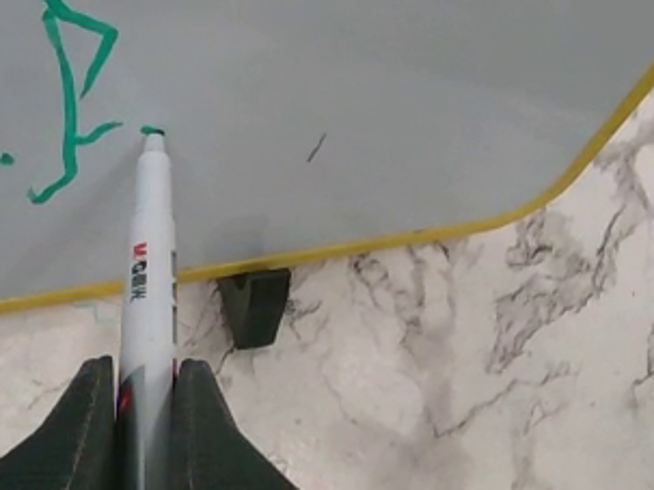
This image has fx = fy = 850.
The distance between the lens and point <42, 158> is 0.191 m.
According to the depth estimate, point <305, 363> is 0.284 m from the camera.
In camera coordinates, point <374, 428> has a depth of 0.287 m.
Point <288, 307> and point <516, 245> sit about 0.095 m from each other.
